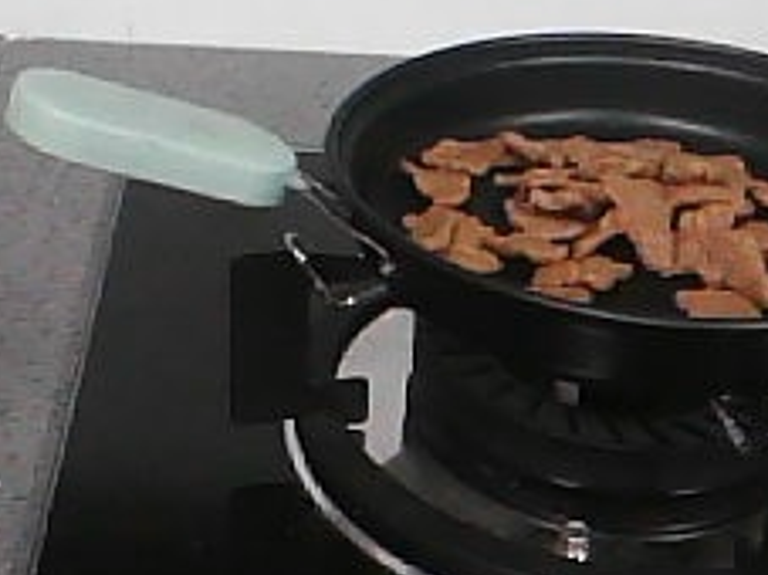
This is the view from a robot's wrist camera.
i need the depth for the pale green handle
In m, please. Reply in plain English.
Its depth is about 0.349 m.

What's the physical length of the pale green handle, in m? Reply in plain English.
Around 0.064 m, longest side.

